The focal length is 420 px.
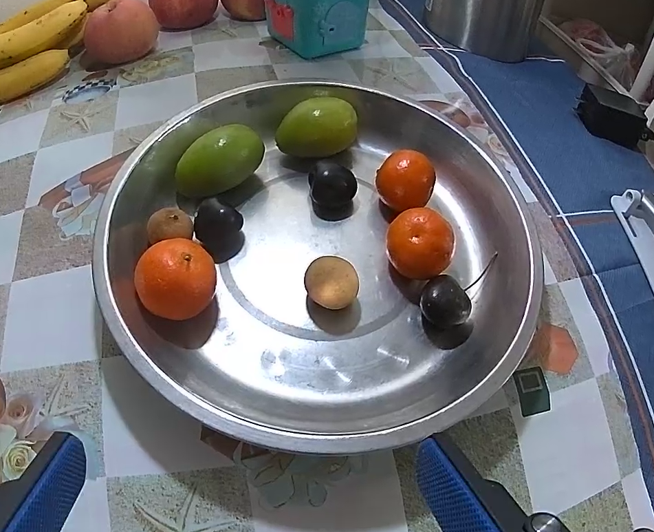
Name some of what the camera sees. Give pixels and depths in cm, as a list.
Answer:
- tray (517,327): 18.2 cm

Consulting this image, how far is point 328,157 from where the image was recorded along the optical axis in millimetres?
270

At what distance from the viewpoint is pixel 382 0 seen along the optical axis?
441mm

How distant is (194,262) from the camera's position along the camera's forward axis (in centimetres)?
18.5

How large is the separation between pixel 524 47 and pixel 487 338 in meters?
0.362

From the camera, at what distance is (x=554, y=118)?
0.337 metres

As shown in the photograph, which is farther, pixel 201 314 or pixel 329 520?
pixel 201 314

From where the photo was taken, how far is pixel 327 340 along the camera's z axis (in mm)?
203

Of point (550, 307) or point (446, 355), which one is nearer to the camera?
point (446, 355)

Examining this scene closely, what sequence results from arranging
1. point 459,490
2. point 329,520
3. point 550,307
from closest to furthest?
point 459,490 < point 329,520 < point 550,307

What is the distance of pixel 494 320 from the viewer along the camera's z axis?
200 mm

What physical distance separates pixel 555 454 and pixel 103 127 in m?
0.365

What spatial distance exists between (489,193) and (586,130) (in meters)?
0.208

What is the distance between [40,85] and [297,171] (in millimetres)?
283

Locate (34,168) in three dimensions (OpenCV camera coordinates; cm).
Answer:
(-21.2, -8.0, 25.4)

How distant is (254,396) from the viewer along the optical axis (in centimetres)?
18.1

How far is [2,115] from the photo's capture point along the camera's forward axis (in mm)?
295

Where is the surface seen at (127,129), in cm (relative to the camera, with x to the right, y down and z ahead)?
(-14.3, -10.7, 27.9)
